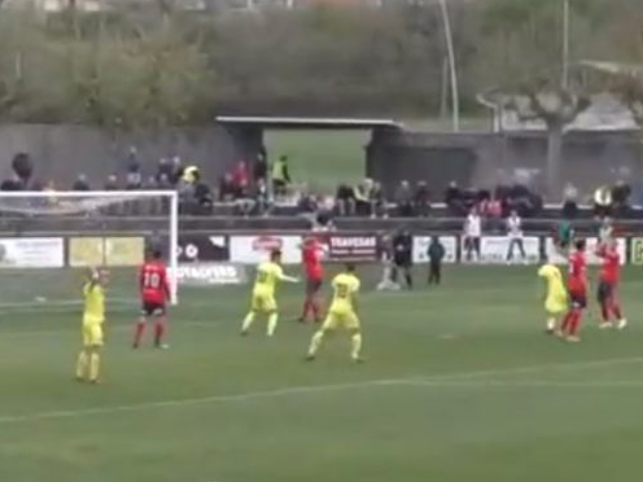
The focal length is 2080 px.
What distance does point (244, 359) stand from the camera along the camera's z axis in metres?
33.8

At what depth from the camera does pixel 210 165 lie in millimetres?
73680

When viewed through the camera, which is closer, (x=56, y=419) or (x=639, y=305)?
(x=56, y=419)

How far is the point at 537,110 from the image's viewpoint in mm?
75838

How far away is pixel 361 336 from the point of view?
3815 centimetres

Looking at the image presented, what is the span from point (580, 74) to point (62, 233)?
33.7 metres

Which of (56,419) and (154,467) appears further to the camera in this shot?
(56,419)

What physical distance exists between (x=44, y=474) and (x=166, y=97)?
58.8 m

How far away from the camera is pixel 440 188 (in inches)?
2930

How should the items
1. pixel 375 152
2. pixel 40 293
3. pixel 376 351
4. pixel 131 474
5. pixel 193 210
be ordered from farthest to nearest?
1. pixel 375 152
2. pixel 193 210
3. pixel 40 293
4. pixel 376 351
5. pixel 131 474

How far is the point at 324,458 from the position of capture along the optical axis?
2205 cm

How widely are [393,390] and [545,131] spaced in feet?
160

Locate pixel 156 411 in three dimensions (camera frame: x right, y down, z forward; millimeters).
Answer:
(-2105, 2171, 26425)

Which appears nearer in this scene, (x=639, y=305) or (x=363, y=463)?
(x=363, y=463)

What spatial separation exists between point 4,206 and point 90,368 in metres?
17.0

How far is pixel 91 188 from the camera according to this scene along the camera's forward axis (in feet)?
219

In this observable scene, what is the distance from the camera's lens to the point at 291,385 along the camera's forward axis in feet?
99.0

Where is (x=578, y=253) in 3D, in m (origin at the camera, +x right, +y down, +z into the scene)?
(4.91, 0.24, 39.74)

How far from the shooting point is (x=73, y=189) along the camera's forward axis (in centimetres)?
6129

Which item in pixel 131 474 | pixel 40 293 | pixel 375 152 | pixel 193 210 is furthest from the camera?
pixel 375 152

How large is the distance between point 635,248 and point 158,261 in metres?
29.8

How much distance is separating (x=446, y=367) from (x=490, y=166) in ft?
140

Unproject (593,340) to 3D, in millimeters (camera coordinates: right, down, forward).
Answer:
(5092, 1860, 39065)
